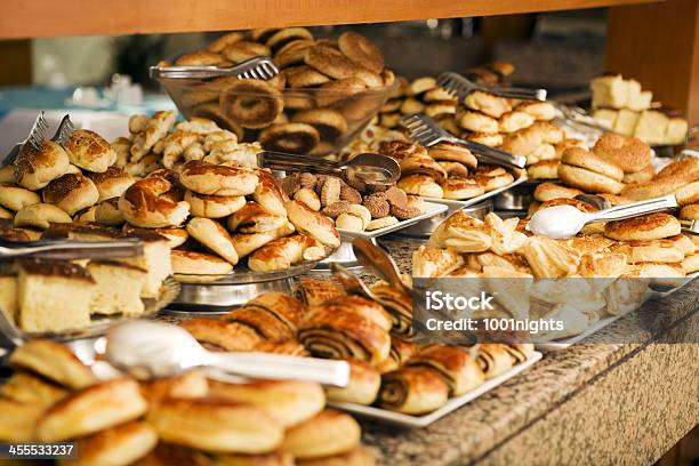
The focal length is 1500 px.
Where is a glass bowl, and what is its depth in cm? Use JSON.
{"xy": [281, 111], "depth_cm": 220.9}
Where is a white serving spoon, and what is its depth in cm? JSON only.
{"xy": [187, 354], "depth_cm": 137.7}
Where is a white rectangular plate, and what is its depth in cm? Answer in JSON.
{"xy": [442, 410], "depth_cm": 144.5}
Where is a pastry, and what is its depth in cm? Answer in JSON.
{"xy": [217, 427], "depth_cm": 127.1}
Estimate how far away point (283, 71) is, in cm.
226.4
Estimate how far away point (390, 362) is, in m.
1.496
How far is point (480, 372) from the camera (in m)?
1.509
